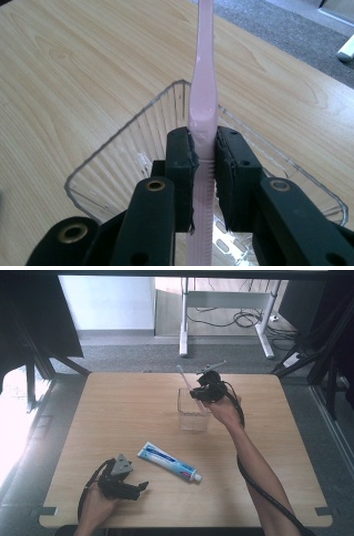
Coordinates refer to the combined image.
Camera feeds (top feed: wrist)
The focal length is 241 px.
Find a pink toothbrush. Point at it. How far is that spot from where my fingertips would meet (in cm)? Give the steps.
Where the fingertips would meet: pixel (200, 146), depth: about 11.2 cm
Pink toothbrush: pixel (204, 83), depth: about 10.2 cm
Ahead = object depth - fingertip depth = 10.2 - 11.2 = -1.0 cm
Right of the fingertips: about 0.1 cm
Down from the fingertips: about -2.7 cm
Total distance = sqrt(ahead^2 + right^2 + down^2) = sqrt((-1.0)^2 + 0.1^2 + (-2.7)^2) = 2.9 cm
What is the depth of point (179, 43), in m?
0.323
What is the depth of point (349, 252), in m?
0.048
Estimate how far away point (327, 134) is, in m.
0.255
